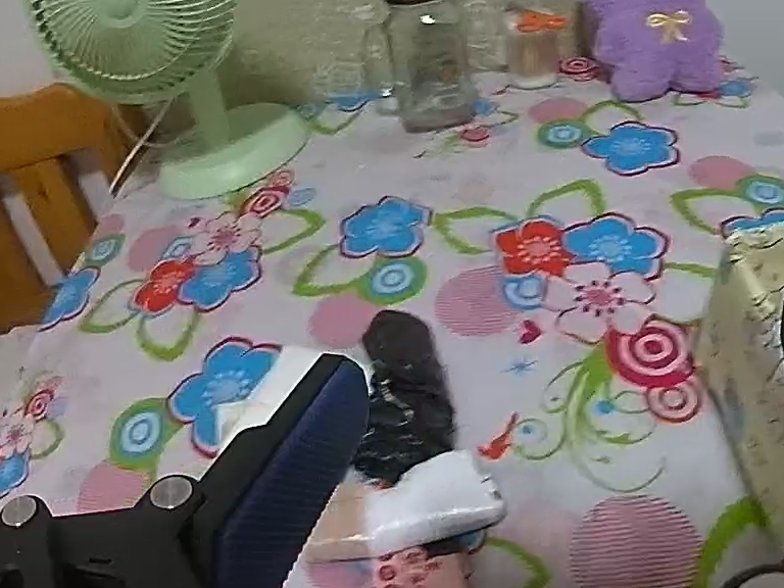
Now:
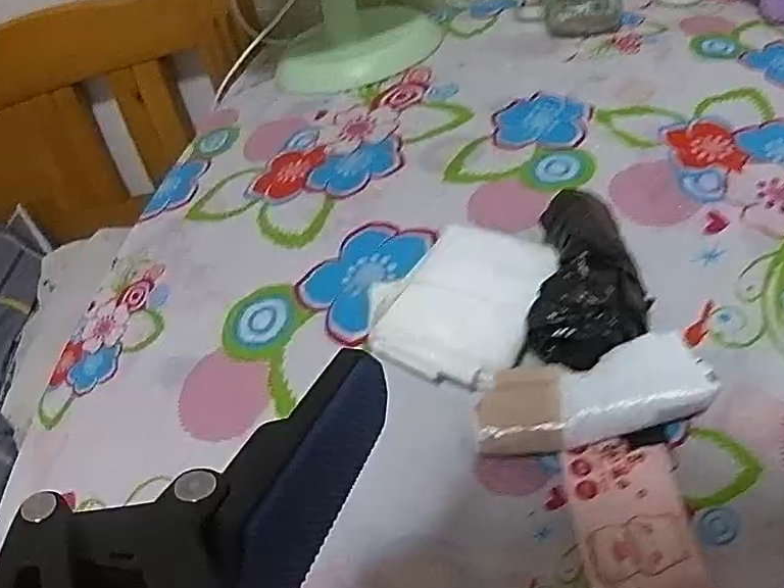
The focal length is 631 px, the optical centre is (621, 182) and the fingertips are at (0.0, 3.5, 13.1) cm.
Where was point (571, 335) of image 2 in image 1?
[375, 456]
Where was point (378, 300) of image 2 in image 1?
[223, 421]
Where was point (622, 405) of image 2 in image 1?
[417, 521]
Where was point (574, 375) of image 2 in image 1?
[378, 492]
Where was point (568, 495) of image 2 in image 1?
out of view
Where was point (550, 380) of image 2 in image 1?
[358, 496]
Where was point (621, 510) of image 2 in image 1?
out of view
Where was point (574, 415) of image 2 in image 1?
[375, 530]
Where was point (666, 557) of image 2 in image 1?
out of view
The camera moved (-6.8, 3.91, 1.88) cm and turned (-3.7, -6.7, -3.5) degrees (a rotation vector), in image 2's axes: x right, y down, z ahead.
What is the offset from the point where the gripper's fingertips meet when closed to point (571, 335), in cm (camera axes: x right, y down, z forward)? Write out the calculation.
In image 1: (375, 456)
Lens distortion: too large to triangulate
Depth: about 25.2 cm
Right of the camera: about -2.1 cm
Down from the camera: about 6.3 cm
Offset = (right, down, depth) - fingertips = (-2.1, 6.3, 25.2) - (0.0, 3.5, 13.1) = (-2.1, 2.8, 12.1) cm
Between the fingers? no
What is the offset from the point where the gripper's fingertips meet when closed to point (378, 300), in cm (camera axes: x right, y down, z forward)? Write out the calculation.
In image 1: (223, 421)
Lens distortion: too large to triangulate
Depth: about 26.7 cm
Right of the camera: about -11.0 cm
Down from the camera: about 5.4 cm
Offset = (right, down, depth) - fingertips = (-11.0, 5.4, 26.7) - (0.0, 3.5, 13.1) = (-11.0, 1.9, 13.6) cm
Between the fingers? no
